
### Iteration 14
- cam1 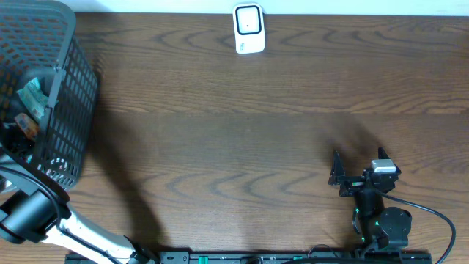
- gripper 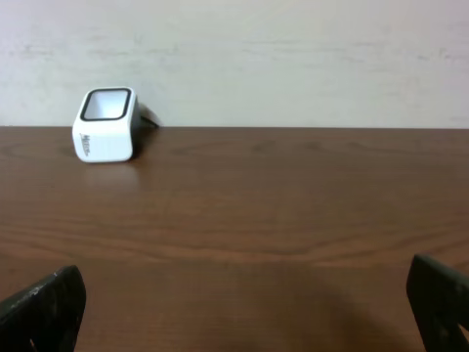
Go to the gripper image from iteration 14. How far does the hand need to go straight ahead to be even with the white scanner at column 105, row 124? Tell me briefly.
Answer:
About 0.380 m, forward only.

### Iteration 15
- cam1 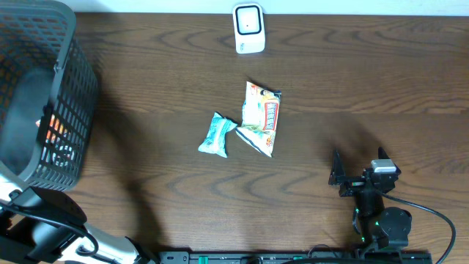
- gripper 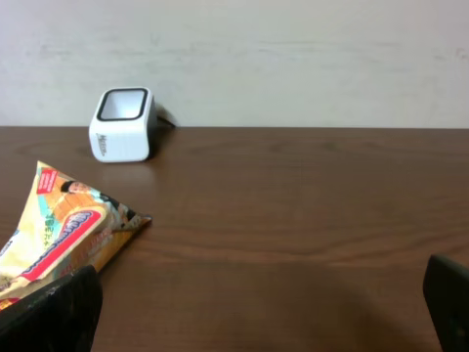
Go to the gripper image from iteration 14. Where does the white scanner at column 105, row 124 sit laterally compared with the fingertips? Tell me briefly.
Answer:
Just about 0.199 m left.
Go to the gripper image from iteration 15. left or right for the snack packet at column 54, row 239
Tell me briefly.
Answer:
It's left for the snack packet at column 54, row 239.
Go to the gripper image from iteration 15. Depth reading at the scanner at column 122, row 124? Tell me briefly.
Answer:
Roughly 0.466 m.
